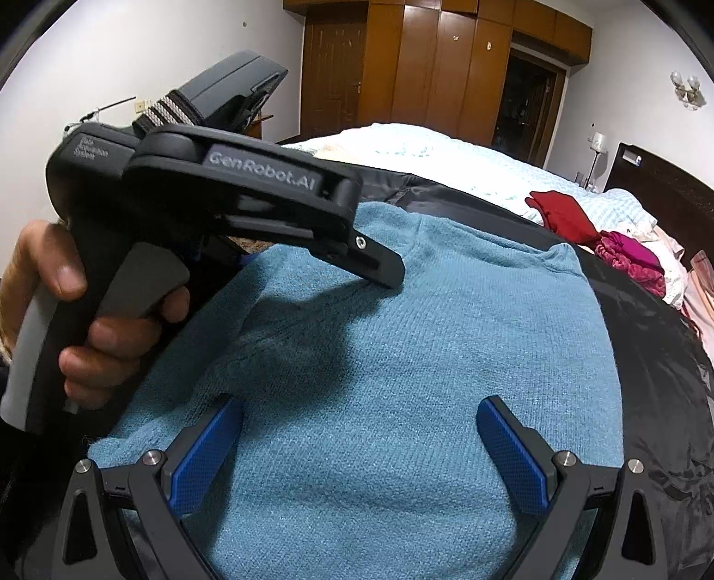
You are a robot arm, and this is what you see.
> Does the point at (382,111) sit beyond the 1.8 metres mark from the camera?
yep
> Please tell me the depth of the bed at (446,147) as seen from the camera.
around 1.366 metres
